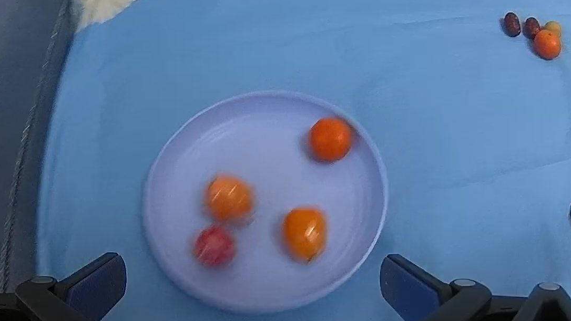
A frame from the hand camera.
Assuming x increases rightward, does the blue cloth located at (425,137) have a smaller x-coordinate than the image's centre pixel?
Answer:
No
Suppose a robot drags the plate located at (183,274) a little to the right. Relative to the image, is that toward the centre or away from the centre?
Answer:
Toward the centre
